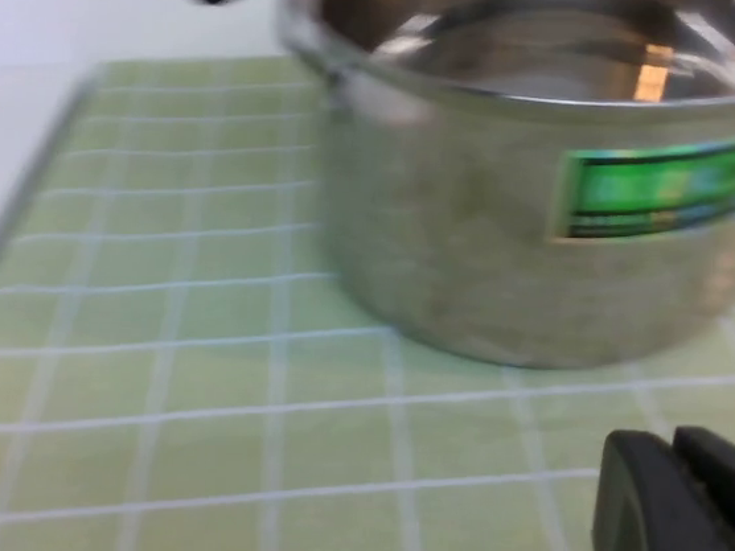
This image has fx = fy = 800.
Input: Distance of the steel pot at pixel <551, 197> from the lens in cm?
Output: 26.3 centimetres.
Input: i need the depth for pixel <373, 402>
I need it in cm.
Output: 31.3 centimetres.
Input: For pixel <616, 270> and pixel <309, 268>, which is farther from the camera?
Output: Pixel <309, 268>.
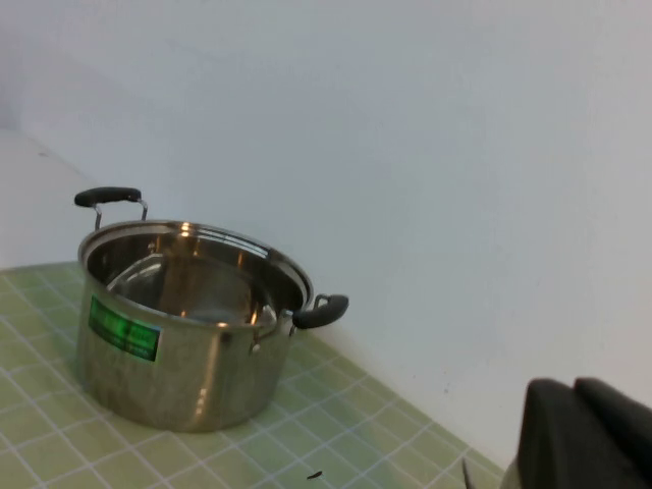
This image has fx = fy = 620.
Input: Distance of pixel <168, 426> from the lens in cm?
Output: 56.9 centimetres.
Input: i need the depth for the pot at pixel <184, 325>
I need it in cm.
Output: 52.1 centimetres.
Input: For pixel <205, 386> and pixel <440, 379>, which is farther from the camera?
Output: Pixel <440, 379>.
